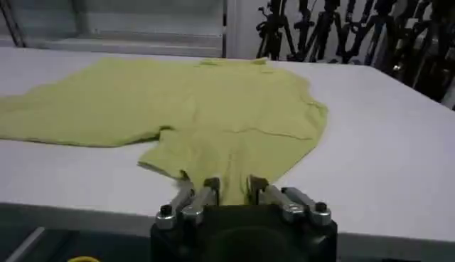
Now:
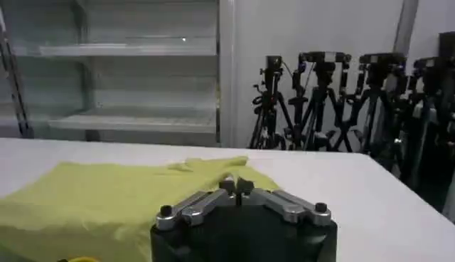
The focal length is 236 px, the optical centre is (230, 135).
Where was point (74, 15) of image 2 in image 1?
out of view
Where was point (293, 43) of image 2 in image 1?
out of view
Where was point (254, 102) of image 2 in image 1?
[258, 28]
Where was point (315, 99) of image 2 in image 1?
[320, 24]
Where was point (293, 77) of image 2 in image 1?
[301, 0]
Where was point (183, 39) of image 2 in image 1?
out of view
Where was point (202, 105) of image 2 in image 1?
[203, 28]
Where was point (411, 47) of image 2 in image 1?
out of view
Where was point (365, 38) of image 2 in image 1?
out of view
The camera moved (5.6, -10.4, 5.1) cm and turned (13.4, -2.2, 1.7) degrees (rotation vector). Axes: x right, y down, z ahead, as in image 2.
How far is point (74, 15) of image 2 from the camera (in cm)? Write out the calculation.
Same point in image 1: out of view, so can't triangulate
Depth by eye ≈ 138.8 cm
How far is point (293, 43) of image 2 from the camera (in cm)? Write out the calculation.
Same point in image 1: out of view, so can't triangulate
Depth by eye ≈ 154.5 cm
